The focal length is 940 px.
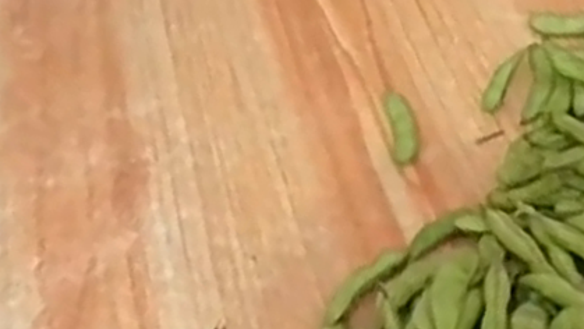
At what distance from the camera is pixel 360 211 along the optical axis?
1.539 feet

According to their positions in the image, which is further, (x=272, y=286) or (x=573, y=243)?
(x=272, y=286)

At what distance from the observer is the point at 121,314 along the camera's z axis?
1.465 ft

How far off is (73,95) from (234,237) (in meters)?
0.142

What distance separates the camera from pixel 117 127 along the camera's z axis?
52.2 cm

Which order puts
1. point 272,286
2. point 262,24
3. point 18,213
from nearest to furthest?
point 272,286 → point 18,213 → point 262,24

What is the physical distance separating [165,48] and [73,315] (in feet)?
0.589

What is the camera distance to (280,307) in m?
0.437

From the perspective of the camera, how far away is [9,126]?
1.739ft

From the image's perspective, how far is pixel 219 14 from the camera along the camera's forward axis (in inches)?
22.52

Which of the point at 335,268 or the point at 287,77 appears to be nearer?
the point at 335,268

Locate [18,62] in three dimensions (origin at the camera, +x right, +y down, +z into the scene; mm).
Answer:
(-156, -59, 565)

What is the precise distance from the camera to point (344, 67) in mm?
533

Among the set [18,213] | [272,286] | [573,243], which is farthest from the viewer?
[18,213]

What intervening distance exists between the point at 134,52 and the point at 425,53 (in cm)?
16.9

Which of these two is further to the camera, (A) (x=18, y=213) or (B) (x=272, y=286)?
(A) (x=18, y=213)

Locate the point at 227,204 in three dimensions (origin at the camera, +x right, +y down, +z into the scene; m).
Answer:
(-0.031, 0.020, 0.478)

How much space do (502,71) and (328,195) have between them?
121 mm

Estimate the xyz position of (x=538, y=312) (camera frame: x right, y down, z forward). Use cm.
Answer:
(10.0, 6.1, 37.9)

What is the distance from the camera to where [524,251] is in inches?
15.97

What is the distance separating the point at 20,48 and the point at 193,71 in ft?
0.351

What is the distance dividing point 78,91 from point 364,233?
190 mm

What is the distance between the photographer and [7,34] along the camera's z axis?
0.580 meters
